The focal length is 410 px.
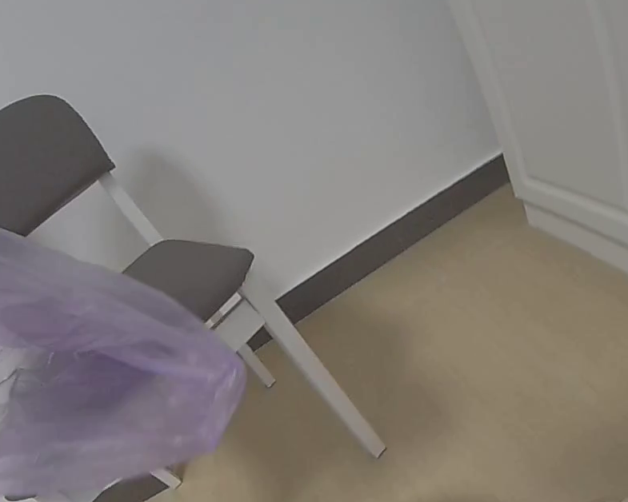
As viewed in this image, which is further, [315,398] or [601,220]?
[315,398]

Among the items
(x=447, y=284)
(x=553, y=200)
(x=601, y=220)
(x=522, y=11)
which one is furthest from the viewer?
(x=447, y=284)

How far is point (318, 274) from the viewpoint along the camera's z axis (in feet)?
3.544

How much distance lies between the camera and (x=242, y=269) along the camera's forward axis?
0.461 m

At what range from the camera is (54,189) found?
0.645m

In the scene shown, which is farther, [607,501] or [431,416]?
[431,416]

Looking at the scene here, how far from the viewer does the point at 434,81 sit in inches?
39.09

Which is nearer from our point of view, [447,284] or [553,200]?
[553,200]

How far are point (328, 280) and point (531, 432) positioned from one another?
0.651m

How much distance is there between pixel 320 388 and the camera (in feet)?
1.847

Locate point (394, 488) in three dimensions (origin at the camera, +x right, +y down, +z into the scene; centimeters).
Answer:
(13.0, 37.6, 58.6)

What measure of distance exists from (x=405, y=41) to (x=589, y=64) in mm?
509

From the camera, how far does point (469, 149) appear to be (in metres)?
1.079

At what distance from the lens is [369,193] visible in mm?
1049

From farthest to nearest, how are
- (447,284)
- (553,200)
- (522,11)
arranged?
(447,284)
(553,200)
(522,11)

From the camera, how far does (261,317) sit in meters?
0.501

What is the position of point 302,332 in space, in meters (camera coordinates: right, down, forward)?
(-0.032, 0.210, 1.064)

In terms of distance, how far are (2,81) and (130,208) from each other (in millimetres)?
426

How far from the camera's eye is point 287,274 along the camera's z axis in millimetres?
1063

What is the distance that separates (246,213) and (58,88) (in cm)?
50.0

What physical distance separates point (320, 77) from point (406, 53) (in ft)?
0.719

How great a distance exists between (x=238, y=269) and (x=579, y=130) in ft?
1.925

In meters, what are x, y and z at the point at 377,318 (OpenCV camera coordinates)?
(0.148, 0.156, 0.954)
